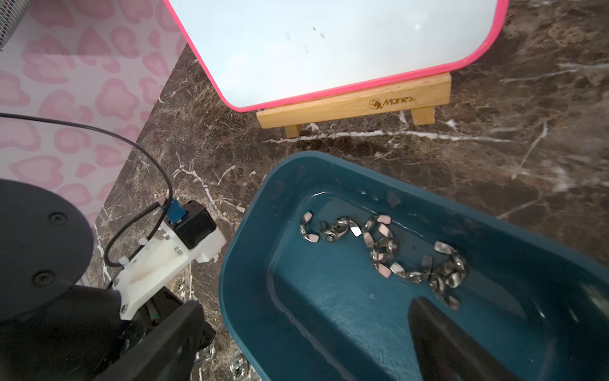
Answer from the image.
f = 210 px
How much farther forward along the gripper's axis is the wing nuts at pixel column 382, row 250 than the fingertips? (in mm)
93 millimeters from the fingertips.

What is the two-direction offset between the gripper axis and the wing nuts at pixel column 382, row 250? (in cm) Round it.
The gripper should go 7 centimeters right and 5 centimeters down.

